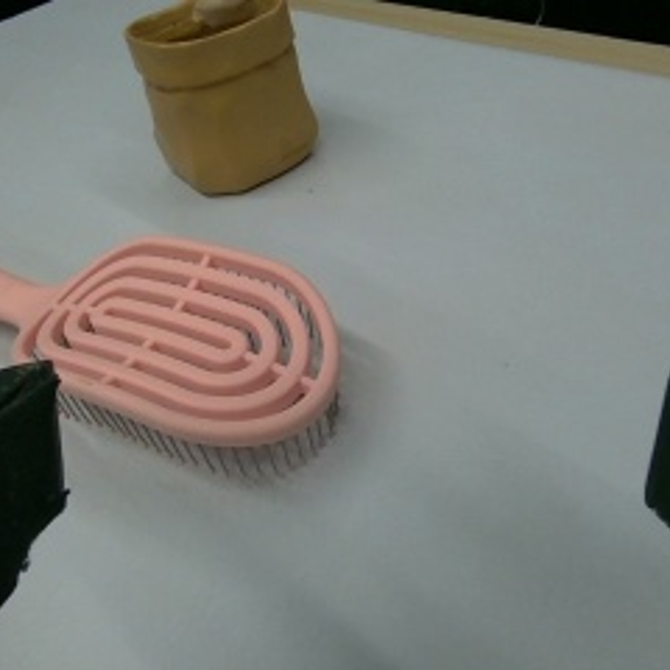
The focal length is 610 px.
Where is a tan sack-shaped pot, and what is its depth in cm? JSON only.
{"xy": [224, 90], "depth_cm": 27.4}
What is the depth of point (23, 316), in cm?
22.8
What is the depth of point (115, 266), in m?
0.228
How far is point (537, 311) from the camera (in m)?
0.228
